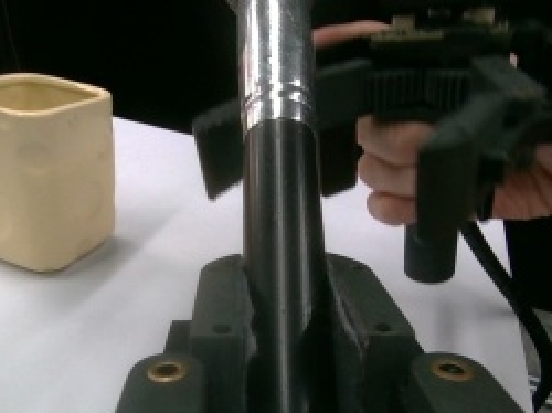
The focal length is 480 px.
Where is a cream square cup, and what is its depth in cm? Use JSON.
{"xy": [29, 122], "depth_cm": 25.8}
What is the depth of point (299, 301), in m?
0.085
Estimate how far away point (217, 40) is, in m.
0.889
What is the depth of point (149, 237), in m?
0.372
